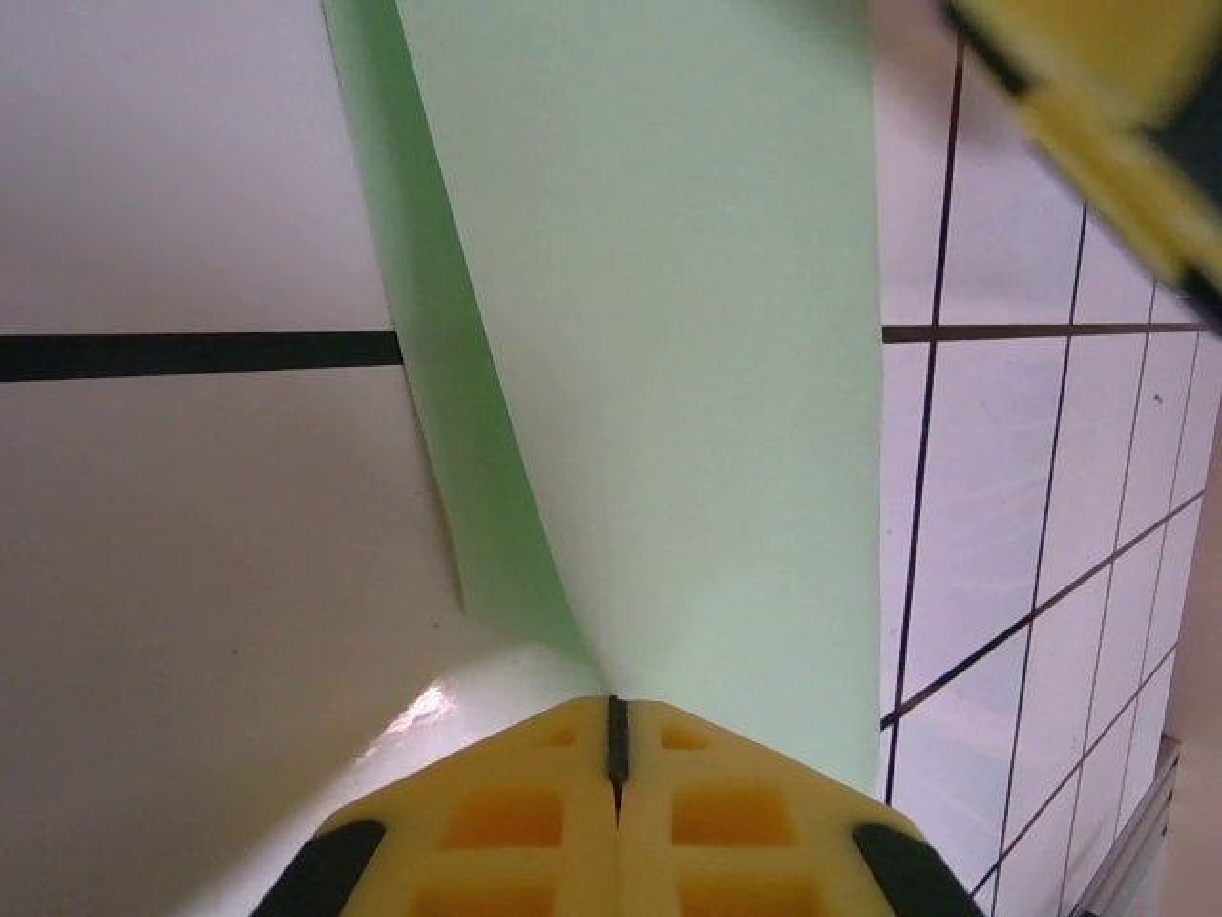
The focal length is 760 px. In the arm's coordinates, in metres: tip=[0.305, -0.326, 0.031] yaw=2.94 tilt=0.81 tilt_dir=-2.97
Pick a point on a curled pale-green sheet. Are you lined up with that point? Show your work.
Curled pale-green sheet: pixel (659, 163)
Going straight down, the gripper lands at: (514, 680)
Gap right in the picture ≈ 0.028 m
Gap up in the picture ≈ 0.074 m
Picture right, in the arm's axes = (cos(yaw), sin(yaw)) = (cos(2.94), sin(2.94)) = (-0.980, 0.200)
Picture up, in the arm's axes = (-sin(yaw), cos(yaw)) = (-0.200, -0.980)
Move = gap right * picture right + gap up * picture up = 0.028 * (-0.980, 0.200) + 0.074 * (-0.200, -0.980) = (-0.042, -0.067) m
New position = tip + move = (0.305, -0.326) + (-0.042, -0.067) = (0.263, -0.393) m
Length of the move = sqrt((-0.042)^2 + (-0.067)^2) = 0.079 m
Lined up (within 0.02 m)? 0.079 >= 0.02, so no
